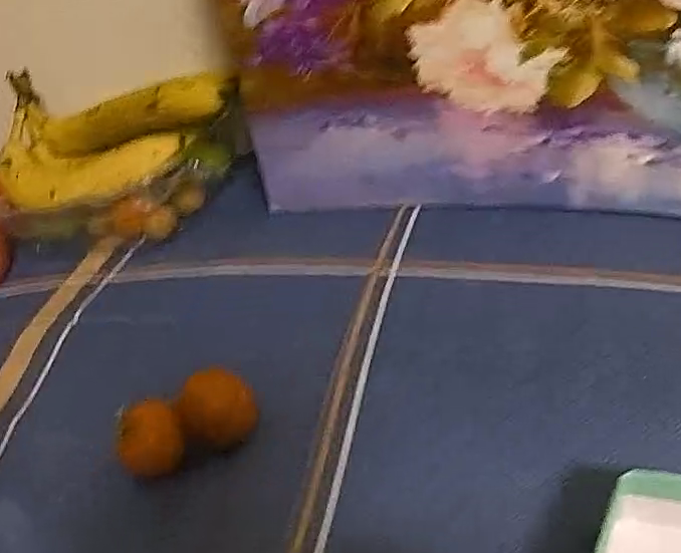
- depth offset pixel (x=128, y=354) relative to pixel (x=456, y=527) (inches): 4.8
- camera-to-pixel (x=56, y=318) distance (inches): 15.2
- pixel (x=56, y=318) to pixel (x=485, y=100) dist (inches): 12.0
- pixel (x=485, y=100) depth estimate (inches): 13.7
